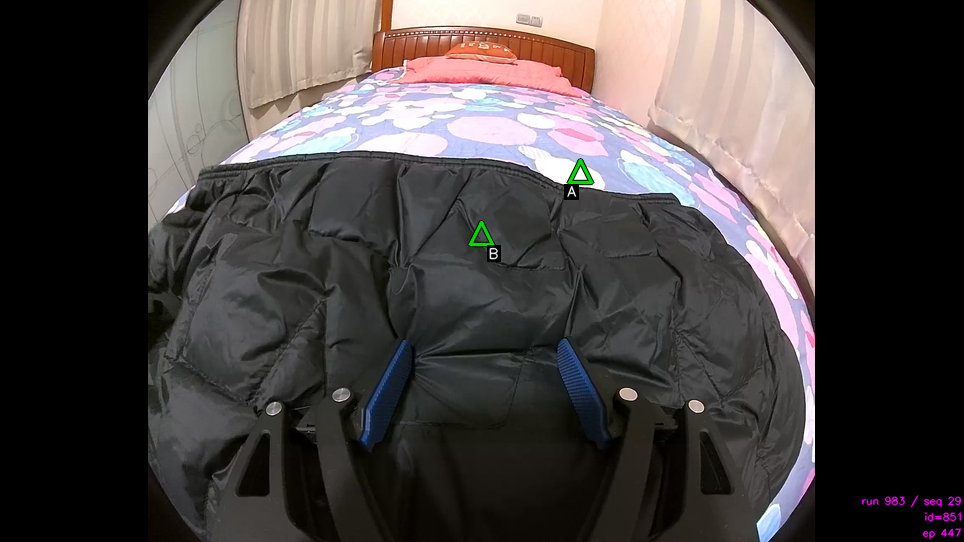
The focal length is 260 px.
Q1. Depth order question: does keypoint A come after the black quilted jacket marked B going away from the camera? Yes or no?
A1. Yes.

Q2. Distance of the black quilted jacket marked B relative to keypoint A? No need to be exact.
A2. About 243 millimetres.

